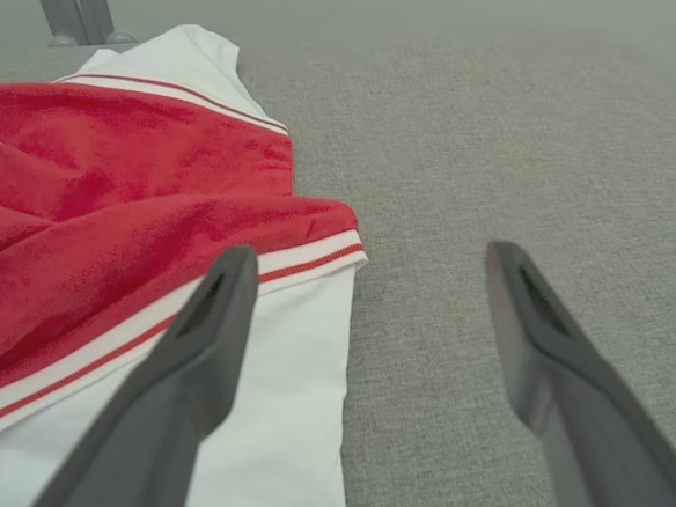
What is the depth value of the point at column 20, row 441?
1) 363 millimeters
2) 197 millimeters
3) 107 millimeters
2
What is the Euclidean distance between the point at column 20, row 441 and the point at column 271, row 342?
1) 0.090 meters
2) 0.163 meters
1
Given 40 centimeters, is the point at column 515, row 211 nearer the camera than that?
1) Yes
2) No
1
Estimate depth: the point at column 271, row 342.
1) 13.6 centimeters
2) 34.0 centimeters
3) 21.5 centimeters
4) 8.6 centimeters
3
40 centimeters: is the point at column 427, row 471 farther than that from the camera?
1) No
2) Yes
1
